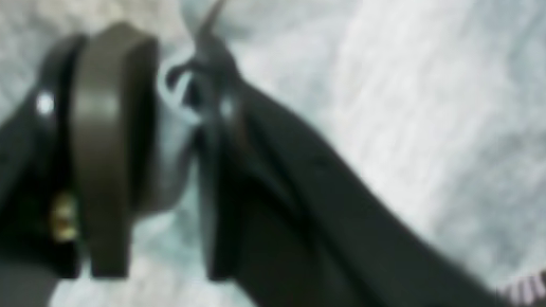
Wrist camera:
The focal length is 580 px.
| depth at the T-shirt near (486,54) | 151 mm |
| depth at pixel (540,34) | 147 mm |
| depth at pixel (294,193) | 79 mm |
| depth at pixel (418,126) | 155 mm |
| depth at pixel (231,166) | 86 mm |
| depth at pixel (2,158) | 79 mm |
